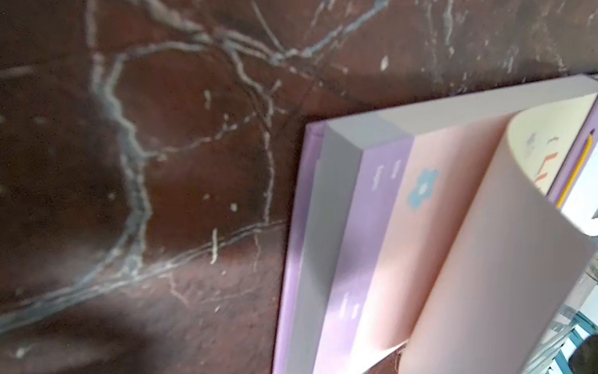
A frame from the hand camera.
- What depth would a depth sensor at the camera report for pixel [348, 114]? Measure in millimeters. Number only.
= 100
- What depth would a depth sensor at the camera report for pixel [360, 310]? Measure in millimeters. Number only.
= 117
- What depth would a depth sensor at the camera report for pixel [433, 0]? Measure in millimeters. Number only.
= 100
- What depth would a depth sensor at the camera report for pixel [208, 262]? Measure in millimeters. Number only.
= 94
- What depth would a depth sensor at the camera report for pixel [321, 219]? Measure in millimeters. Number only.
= 99
